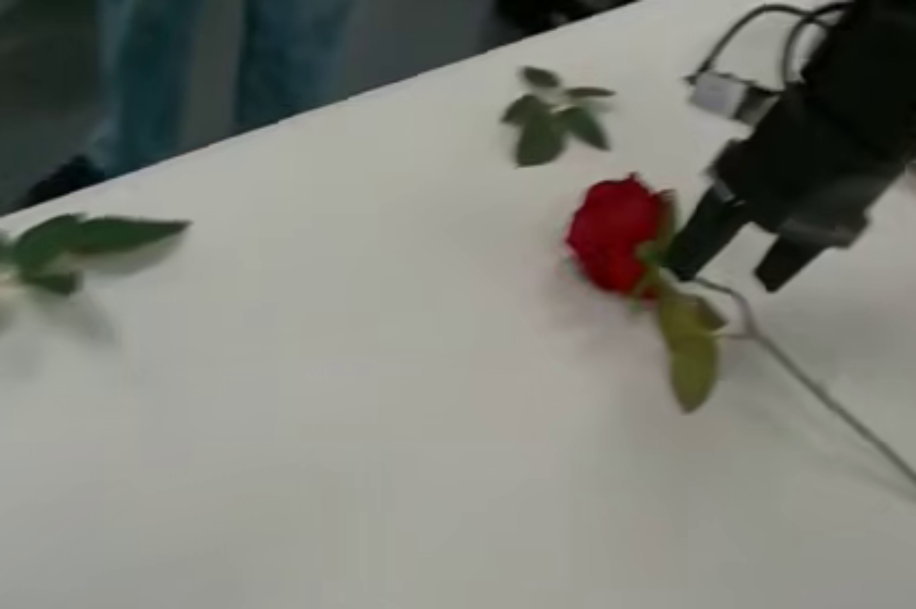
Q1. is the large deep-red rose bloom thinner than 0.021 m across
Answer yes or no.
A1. no

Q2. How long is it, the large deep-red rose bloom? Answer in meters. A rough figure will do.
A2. 0.08 m

